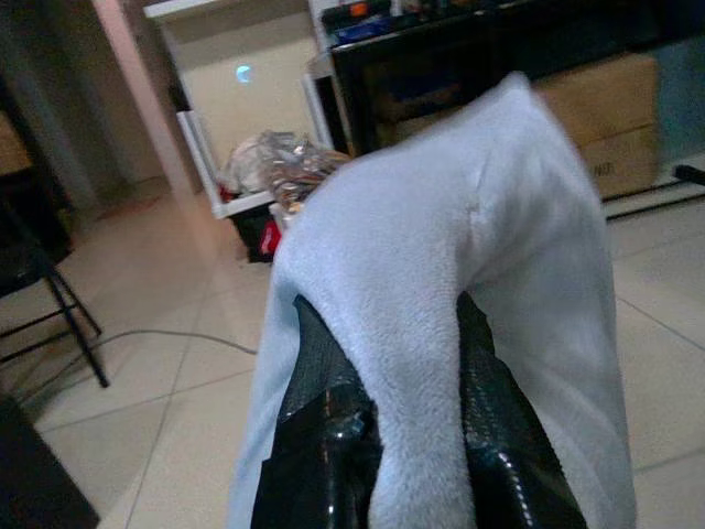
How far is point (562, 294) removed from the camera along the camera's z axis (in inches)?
4.94

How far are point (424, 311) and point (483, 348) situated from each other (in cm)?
1.1

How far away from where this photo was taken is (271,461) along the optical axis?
6.2 cm

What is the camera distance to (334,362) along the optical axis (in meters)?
0.06

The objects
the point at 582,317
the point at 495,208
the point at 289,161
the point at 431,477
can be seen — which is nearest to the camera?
the point at 431,477

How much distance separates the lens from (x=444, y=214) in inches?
3.24

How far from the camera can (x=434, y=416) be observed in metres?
0.06

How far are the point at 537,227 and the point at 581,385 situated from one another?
1.70 inches

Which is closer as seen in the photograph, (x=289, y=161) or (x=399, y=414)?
(x=399, y=414)

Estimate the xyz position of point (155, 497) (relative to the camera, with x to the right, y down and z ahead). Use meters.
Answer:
(-0.375, 0.452, 0.847)

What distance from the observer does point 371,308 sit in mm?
64

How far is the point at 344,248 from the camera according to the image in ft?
0.24

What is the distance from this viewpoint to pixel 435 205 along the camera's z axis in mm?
84

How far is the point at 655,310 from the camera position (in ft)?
3.05

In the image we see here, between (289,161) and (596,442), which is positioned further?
(289,161)

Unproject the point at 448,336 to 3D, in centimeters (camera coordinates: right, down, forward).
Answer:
(1.3, 1.1, 6.3)

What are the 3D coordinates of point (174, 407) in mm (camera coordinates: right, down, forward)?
(-423, 349, 1058)

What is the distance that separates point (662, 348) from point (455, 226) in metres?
0.97

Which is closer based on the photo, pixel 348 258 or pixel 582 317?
pixel 348 258

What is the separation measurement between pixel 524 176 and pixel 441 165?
24 mm

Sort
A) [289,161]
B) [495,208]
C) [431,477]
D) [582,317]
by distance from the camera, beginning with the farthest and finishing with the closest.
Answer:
[289,161] > [582,317] > [495,208] > [431,477]

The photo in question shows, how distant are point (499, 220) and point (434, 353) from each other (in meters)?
0.05
